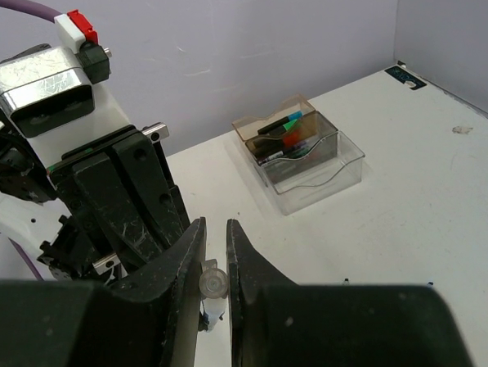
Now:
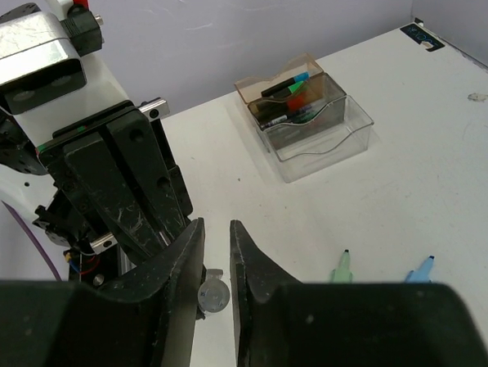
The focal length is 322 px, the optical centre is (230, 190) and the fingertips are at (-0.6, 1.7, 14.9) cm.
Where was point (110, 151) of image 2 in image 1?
[116, 169]
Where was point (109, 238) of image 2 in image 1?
[111, 258]
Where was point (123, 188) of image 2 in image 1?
[128, 203]
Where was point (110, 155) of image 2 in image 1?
[116, 173]
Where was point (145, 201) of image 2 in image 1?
[148, 216]
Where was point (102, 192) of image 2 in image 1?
[108, 207]
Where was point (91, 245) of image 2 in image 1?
[94, 265]
